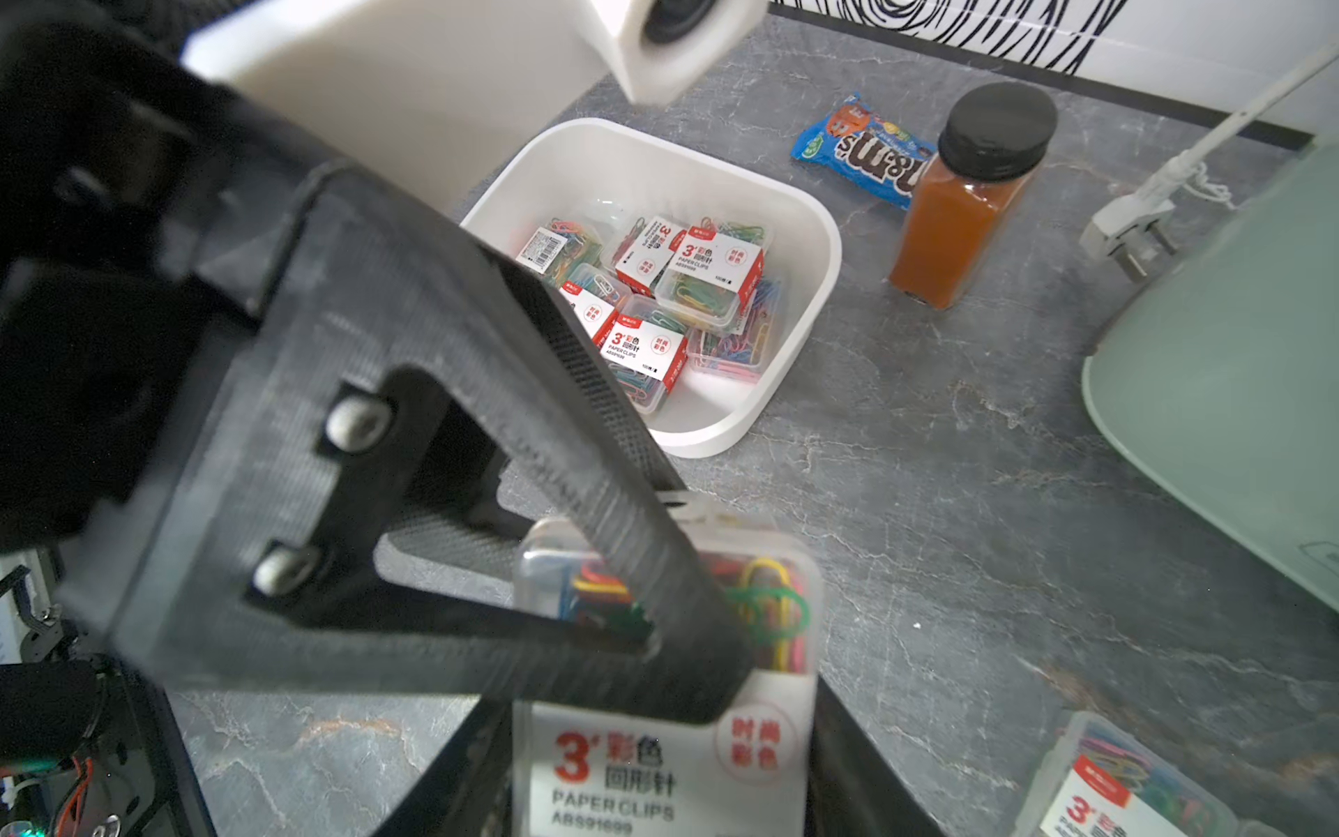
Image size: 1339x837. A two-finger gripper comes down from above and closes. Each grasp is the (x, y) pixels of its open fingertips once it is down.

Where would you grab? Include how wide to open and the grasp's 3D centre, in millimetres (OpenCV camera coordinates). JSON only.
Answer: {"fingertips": [[914, 155], [1047, 205]], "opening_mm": 65, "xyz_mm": [160, -110, 232]}

